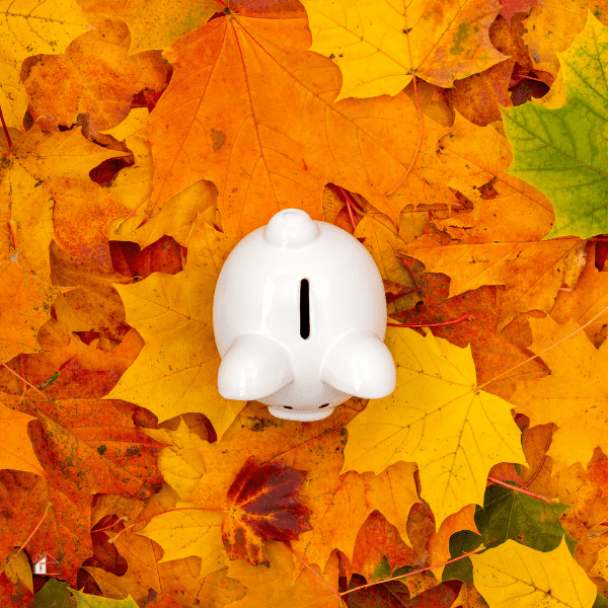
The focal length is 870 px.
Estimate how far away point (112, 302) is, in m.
0.525
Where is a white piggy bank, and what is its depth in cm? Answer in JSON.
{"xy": [302, 320], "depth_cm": 43.3}
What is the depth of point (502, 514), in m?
0.517
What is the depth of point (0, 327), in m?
0.497
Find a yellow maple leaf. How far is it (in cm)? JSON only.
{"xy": [282, 125], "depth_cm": 50.0}
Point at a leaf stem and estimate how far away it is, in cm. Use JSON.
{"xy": [414, 572], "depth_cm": 51.9}
